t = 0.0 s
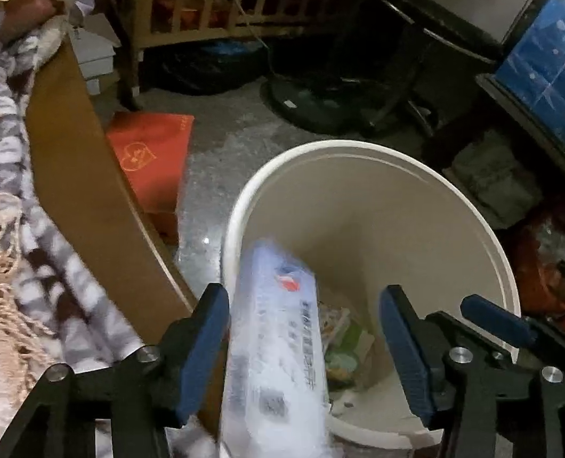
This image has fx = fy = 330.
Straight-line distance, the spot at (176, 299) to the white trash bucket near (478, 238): 28.4 centimetres.
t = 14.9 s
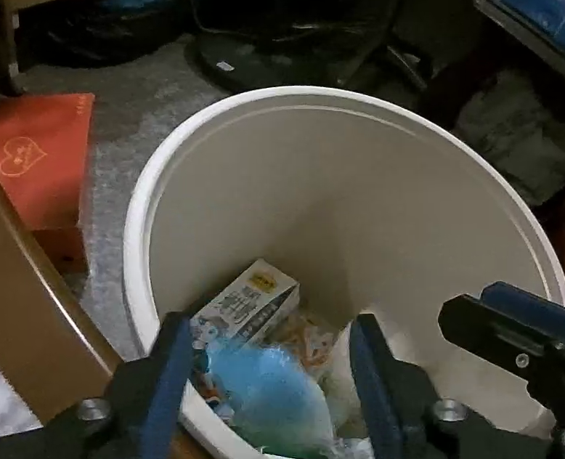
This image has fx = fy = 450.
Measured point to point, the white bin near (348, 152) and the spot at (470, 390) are 19.9 centimetres apart.
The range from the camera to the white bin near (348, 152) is 33.2 centimetres.
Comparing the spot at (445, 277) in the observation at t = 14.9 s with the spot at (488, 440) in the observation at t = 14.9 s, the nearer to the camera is the spot at (488, 440) in the observation at t = 14.9 s.
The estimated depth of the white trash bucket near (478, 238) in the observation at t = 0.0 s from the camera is 29.1 centimetres.
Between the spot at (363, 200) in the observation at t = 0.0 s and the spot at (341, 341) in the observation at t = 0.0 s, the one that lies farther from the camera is the spot at (341, 341) in the observation at t = 0.0 s.
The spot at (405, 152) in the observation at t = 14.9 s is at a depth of 32.3 centimetres.
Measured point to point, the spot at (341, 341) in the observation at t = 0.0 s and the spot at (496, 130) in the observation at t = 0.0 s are 74.8 centimetres apart.
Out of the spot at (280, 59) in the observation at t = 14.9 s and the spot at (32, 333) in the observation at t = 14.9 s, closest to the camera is the spot at (32, 333) in the observation at t = 14.9 s.
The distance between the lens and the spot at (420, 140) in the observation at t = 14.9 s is 31.2 centimetres.
